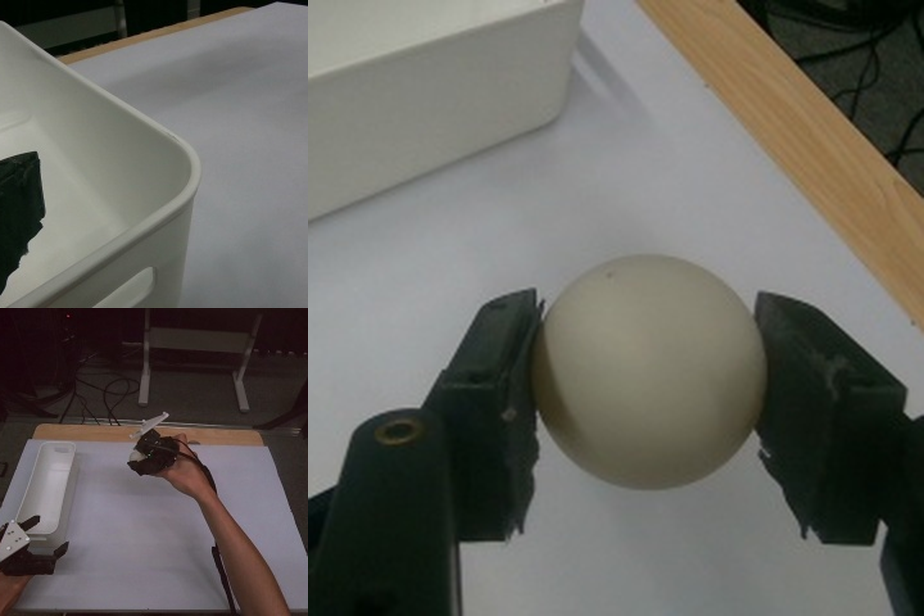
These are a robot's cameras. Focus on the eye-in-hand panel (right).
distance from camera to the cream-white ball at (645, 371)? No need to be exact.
3 inches
